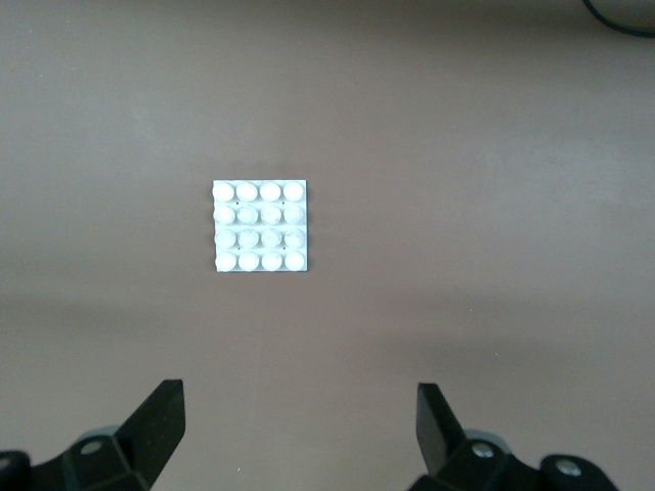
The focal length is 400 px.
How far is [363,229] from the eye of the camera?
0.56 m

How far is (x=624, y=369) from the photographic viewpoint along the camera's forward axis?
1.933 feet

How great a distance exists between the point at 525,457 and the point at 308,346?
376 millimetres

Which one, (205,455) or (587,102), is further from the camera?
(205,455)

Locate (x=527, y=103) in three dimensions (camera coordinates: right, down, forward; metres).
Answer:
(0.274, -0.199, 0.545)

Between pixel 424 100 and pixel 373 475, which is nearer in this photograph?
pixel 424 100

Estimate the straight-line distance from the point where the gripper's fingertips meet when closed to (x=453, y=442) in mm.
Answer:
69

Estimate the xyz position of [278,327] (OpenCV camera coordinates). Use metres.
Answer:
(-0.074, 0.117, 0.574)

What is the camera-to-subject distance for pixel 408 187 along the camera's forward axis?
555mm

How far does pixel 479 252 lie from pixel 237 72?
41.9cm

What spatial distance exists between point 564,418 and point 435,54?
1.862 feet

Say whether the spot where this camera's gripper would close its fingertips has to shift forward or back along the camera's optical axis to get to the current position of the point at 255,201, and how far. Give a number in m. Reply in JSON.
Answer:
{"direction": "forward", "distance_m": 0.383}

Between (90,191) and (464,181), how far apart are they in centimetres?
52.2

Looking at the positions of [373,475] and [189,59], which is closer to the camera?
[189,59]

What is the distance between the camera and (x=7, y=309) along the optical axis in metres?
0.56

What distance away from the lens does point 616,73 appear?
543 mm

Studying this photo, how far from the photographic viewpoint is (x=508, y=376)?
587mm

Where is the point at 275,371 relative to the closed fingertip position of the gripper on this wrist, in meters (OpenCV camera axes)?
(-0.069, 0.123, 0.417)

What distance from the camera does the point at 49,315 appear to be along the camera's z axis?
0.56 meters

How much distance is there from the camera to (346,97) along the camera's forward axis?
540 mm

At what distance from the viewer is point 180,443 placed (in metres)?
0.59

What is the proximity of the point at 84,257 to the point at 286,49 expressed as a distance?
1.324 feet

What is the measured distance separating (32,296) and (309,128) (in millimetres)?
462

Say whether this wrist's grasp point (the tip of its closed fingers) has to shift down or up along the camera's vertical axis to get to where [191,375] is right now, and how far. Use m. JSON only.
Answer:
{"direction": "down", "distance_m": 0.130}

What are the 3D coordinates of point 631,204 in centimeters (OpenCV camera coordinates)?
(43.3, -6.2, 56.3)
